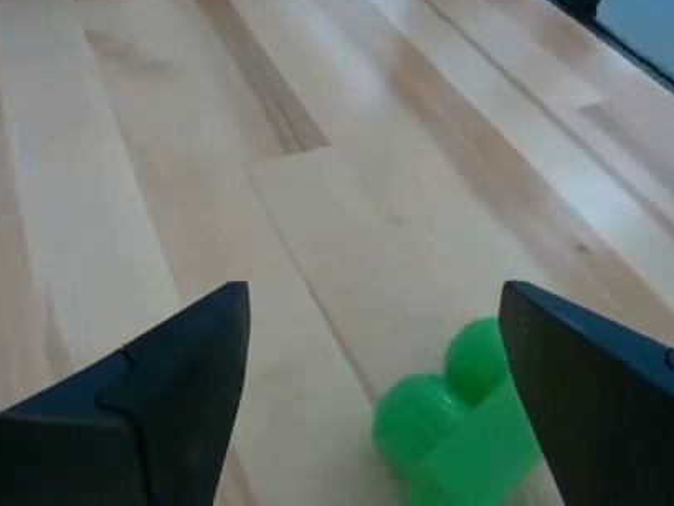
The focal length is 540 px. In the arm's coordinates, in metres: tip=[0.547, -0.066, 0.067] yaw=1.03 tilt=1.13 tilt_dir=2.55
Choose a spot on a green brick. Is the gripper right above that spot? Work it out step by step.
Green brick: pixel (451, 422)
Going straight down, the gripper lands at: (346, 445)
Gap right in the picture ≈ 0.026 m
Gap up in the picture ≈ -0.002 m
Picture right, in the arm's axes = (cos(yaw), sin(yaw)) = (cos(1.03), sin(1.03)) = (0.515, 0.857)
Picture up, in the arm's axes = (-sin(yaw), cos(yaw)) = (-0.857, 0.515)
Move = gap right · picture right + gap up · picture up = 0.026 · (0.515, 0.857) + (-0.002) · (-0.857, 0.515) = (0.015, 0.021) m
Target = tip + move = (0.547, -0.066) + (0.015, 0.021) = (0.562, -0.045) m
Length of the move = √(0.015² + 0.021²) = 0.026 m
Lined up (within 0.02 m)? 0.026 ≥ 0.02, so no
